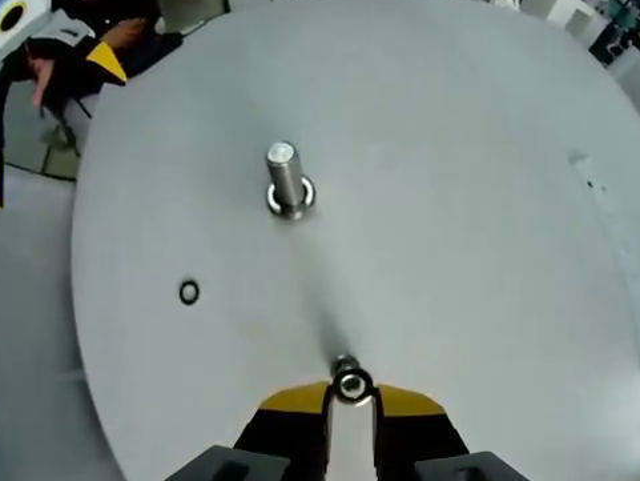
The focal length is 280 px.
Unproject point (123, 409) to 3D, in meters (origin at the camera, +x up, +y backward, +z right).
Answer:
(-0.137, -0.164, -0.173)

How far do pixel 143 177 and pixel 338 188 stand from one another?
0.192 metres

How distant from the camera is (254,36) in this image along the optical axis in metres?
0.310

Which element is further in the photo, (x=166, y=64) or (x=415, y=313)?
(x=166, y=64)

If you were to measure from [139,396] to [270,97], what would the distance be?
29.8cm

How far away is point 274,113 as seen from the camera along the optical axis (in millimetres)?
251

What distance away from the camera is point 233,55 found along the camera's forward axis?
0.969 ft

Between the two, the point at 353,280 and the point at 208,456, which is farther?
the point at 353,280

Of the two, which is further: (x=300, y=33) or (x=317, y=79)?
(x=300, y=33)

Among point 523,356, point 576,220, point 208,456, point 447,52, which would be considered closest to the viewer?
point 208,456

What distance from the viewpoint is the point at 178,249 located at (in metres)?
0.208

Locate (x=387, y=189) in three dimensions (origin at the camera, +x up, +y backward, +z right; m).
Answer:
(0.041, -0.219, 0.053)

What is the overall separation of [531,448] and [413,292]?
18.4cm

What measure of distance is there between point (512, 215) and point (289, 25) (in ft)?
1.224

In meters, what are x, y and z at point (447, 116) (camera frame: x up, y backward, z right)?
(0.129, -0.248, 0.126)

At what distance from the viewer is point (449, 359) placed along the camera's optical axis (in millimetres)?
173

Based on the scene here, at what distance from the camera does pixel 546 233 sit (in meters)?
0.202

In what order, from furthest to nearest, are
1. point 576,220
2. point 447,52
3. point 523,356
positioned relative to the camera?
point 447,52
point 576,220
point 523,356

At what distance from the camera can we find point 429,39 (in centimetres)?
30.4

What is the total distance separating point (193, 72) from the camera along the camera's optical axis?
0.948 ft

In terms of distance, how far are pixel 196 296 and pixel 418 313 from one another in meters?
0.163

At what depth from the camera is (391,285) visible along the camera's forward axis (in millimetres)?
193

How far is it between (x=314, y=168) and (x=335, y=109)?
72 millimetres
